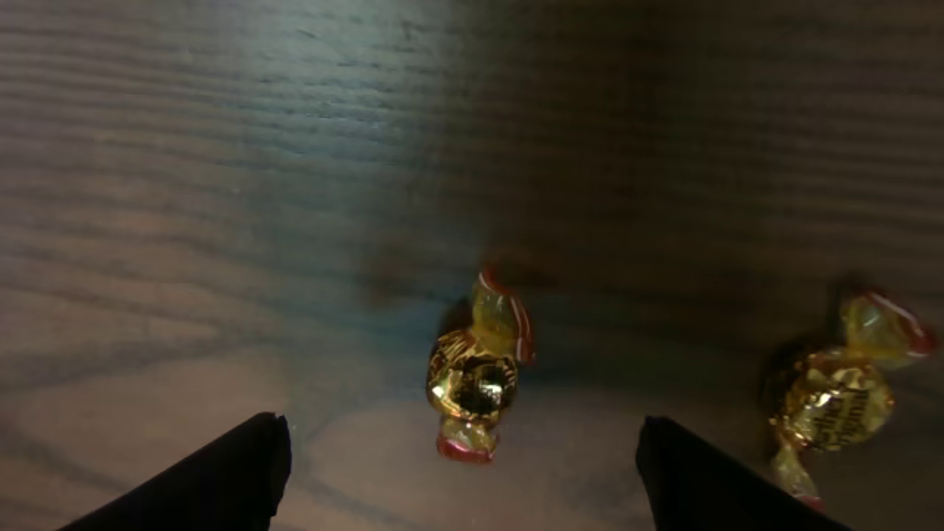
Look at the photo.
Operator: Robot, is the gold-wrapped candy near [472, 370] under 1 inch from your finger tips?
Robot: Yes.
